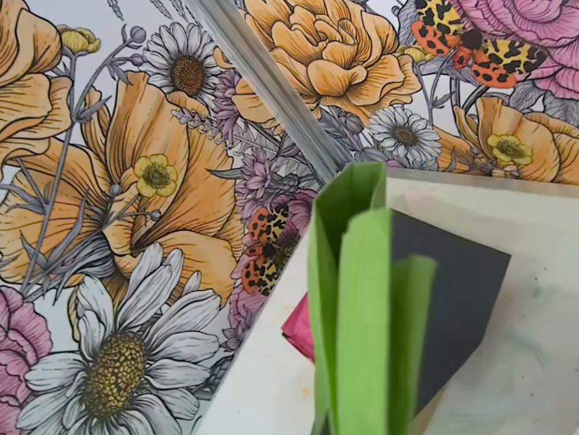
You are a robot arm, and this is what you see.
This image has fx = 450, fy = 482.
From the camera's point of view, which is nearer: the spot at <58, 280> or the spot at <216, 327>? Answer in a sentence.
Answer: It's the spot at <58, 280>.
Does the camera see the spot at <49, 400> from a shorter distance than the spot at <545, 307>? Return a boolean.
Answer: false
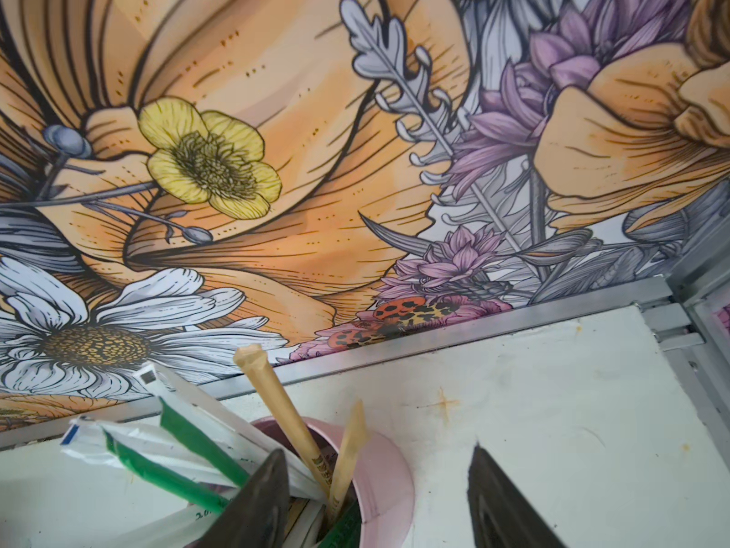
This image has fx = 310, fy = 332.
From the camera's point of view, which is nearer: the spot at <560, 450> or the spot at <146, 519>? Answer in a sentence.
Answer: It's the spot at <560, 450>.
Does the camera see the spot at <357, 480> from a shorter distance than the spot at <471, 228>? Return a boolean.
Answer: true
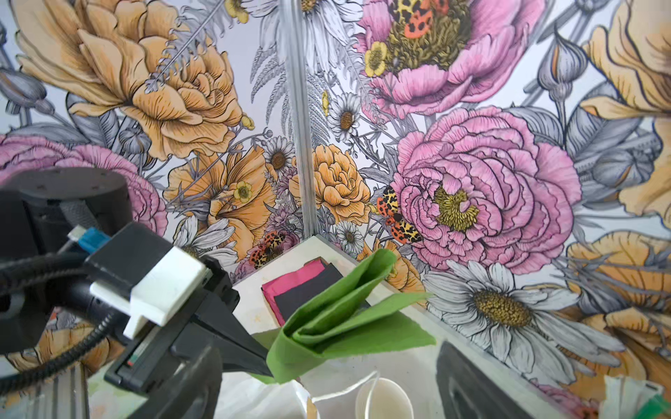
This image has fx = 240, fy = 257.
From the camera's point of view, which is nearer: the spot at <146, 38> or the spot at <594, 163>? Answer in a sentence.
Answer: It's the spot at <594, 163>.
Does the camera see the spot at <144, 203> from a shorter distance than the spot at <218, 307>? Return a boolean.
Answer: false
